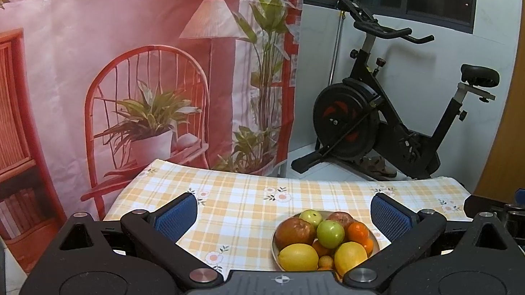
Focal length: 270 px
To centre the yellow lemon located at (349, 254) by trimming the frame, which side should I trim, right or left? left
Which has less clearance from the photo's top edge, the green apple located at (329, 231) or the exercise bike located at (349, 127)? the exercise bike
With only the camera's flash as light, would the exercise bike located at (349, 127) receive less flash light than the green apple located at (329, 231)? yes
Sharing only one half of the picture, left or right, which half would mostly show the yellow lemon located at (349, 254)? right
